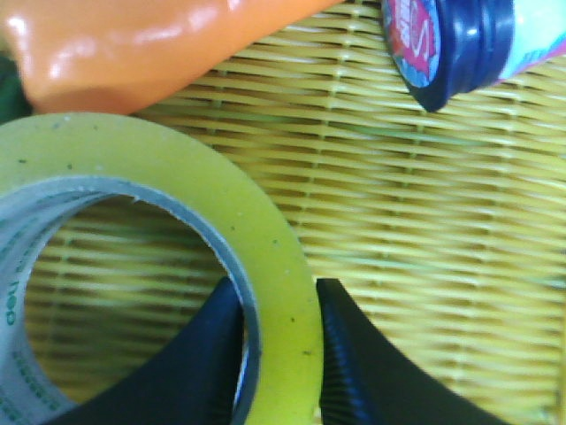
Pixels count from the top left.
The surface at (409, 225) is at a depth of 16.0 centimetres.
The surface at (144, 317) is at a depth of 15.4 centimetres.
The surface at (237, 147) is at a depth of 15.6 centimetres.
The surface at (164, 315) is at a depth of 15.4 centimetres.
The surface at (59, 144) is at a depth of 9.0 centimetres.
